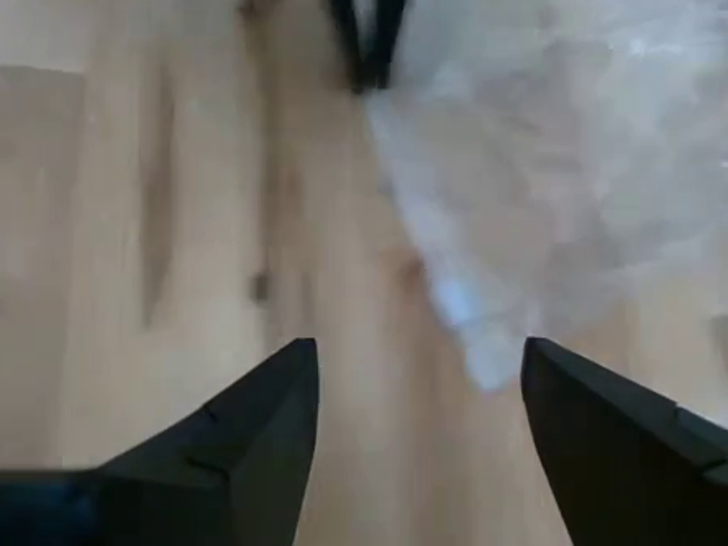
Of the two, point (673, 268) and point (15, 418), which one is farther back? point (673, 268)
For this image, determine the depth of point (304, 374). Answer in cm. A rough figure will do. about 9 centimeters
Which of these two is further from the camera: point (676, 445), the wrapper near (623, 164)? the wrapper near (623, 164)
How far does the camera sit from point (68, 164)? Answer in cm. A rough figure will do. about 15 centimeters
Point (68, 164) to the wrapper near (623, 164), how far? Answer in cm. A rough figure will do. about 20 centimeters
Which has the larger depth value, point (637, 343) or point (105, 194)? point (637, 343)
